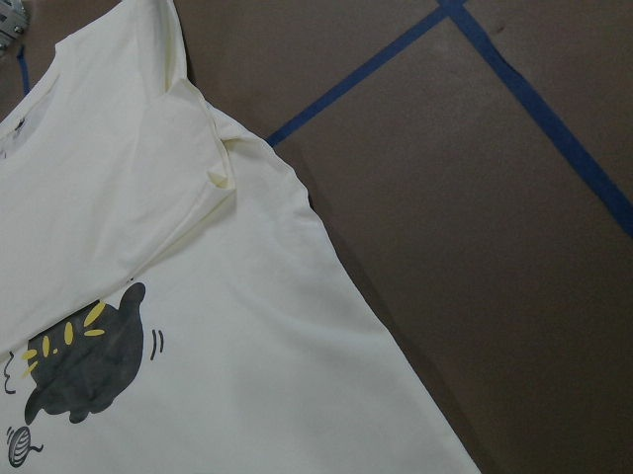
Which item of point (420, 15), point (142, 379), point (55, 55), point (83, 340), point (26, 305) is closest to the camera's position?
point (420, 15)

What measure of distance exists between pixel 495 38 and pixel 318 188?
0.139m

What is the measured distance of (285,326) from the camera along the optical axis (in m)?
0.284

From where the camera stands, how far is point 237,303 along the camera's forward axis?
30.7cm

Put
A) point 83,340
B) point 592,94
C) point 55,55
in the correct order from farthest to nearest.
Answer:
point 55,55 → point 83,340 → point 592,94

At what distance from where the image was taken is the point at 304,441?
0.853ft

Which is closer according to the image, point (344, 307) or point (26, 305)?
point (344, 307)

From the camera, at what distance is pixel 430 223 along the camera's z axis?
0.261 meters

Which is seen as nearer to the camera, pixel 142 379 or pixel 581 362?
pixel 581 362

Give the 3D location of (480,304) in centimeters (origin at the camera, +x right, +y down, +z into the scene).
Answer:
(8.5, 3.6, 23.8)

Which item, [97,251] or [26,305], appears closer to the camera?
[97,251]

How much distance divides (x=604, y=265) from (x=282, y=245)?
0.592 feet

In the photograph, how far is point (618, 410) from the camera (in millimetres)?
200

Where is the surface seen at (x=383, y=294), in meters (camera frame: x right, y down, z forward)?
(0.038, 0.034, 0.264)

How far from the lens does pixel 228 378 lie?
0.969ft

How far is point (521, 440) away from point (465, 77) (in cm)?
20.1

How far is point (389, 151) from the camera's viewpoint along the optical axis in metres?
0.286

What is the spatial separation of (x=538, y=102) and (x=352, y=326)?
0.161 m

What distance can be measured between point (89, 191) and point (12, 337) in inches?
5.96

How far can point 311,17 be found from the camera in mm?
346

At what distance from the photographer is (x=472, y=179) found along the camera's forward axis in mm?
257

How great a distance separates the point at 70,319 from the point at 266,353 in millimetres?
205

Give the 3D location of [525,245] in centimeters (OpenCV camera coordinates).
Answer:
(10.7, 0.5, 23.5)
